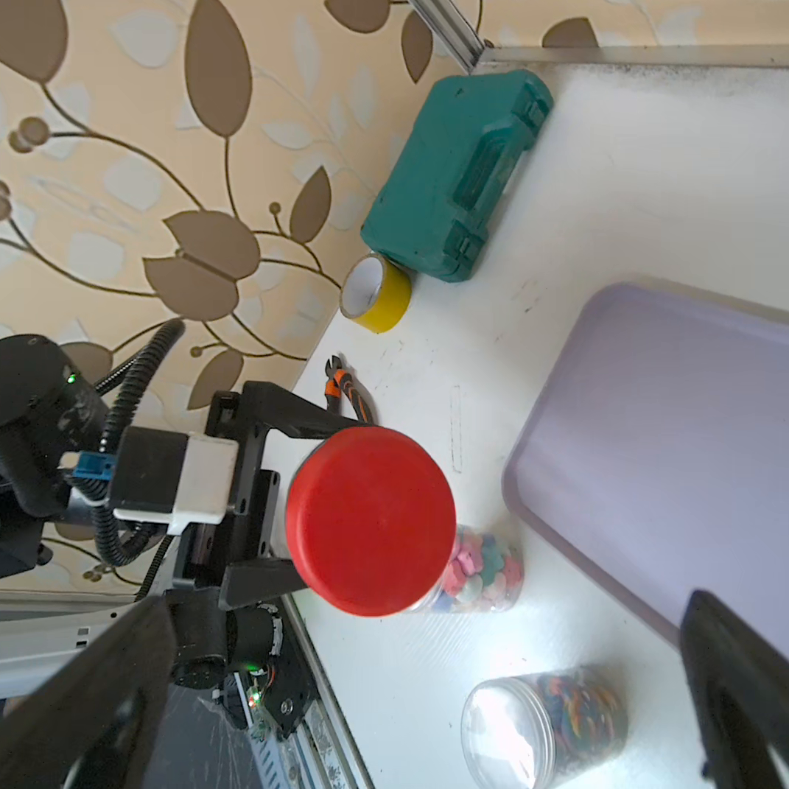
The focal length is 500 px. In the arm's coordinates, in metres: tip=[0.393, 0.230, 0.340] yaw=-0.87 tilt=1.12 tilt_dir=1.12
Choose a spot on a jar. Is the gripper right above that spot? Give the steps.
Jar: pixel (546, 723)
Spot straight below the gripper: (748, 637)
Error right in the picture ≈ -0.094 m
Error up in the picture ≈ -0.041 m
Picture right, in the arm's axes = (cos(yaw), sin(yaw)) = (cos(-0.87), sin(-0.87)) = (0.645, -0.764)
Picture up, in the arm's axes = (-sin(yaw), cos(yaw)) = (0.764, 0.645)
Move = error right × picture right + error up × picture up = -0.094 × (0.645, -0.764) + (-0.041) × (0.764, 0.645) = (-0.092, 0.045) m
Goal = tip + move = (0.393, 0.230) + (-0.092, 0.045) = (0.301, 0.275) m
Length of the move = √((-0.092)² + 0.045²) = 0.102 m
Lined up (within 0.02 m)? 0.102 ≥ 0.02, so no
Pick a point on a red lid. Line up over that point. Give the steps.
Red lid: pixel (369, 493)
Spot straight below the gripper: (748, 637)
Error right in the picture ≈ -0.074 m
Error up in the picture ≈ 0.046 m
Picture right, in the arm's axes = (cos(yaw), sin(yaw)) = (cos(-0.87), sin(-0.87)) = (0.645, -0.764)
Picture up, in the arm's axes = (-sin(yaw), cos(yaw)) = (0.764, 0.645)
Move = error right × picture right + error up × picture up = -0.074 × (0.645, -0.764) + 0.046 × (0.764, 0.645) = (-0.013, 0.086) m
Goal = tip + move = (0.393, 0.230) + (-0.013, 0.086) = (0.380, 0.316) m
Length of the move = √((-0.013)² + 0.086²) = 0.087 m
Lined up to begin with (within 0.02 m)? 0.087 ≥ 0.02, so no
